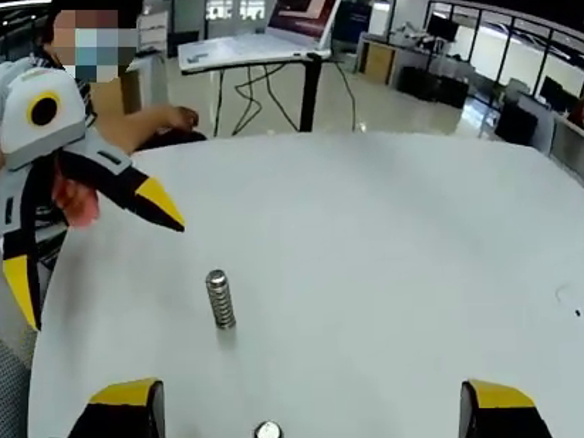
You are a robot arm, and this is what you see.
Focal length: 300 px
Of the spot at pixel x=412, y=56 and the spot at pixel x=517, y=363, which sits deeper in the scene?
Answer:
The farther one is the spot at pixel x=412, y=56.
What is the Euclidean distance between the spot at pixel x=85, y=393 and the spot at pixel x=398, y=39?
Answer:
My estimate is 218.5 inches.
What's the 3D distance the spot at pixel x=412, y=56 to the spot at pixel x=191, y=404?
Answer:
Just about 195.4 inches.
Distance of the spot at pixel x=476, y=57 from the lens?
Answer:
About 152.8 inches from the camera.
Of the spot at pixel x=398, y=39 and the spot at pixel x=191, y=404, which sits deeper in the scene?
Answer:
The farther one is the spot at pixel x=398, y=39.
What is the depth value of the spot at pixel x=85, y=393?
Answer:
Its depth is about 6.3 inches.
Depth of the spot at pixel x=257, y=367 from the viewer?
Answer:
The spot at pixel x=257, y=367 sits about 7.8 inches away.
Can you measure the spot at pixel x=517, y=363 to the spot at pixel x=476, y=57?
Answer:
I'd say 217.8 inches.
